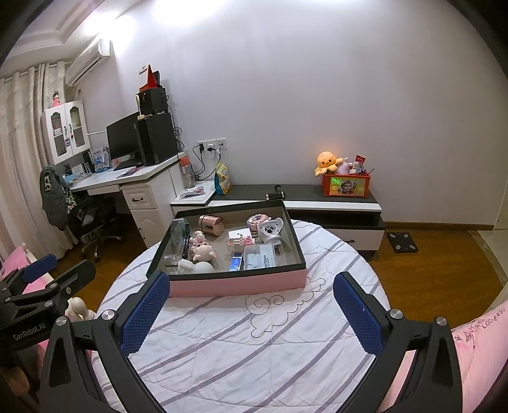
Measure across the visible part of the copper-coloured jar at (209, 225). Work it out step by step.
Actual size ≈ 6.5 cm
Opposite edges: (198, 223), (224, 228)
Apparent size = sqrt((224 - 198)^2 + (228 - 223)^2) = 26 px
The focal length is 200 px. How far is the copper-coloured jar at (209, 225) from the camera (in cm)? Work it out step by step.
Depth = focal length * actual size / apparent size = 200 * 6.5 / 26 = 50.0 cm
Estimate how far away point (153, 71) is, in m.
1.180
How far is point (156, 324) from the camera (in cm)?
27.4
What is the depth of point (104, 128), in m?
1.567
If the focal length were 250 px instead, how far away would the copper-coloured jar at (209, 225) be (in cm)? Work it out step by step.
Depth = focal length * actual size / apparent size = 250 * 6.5 / 26 = 62.5 cm
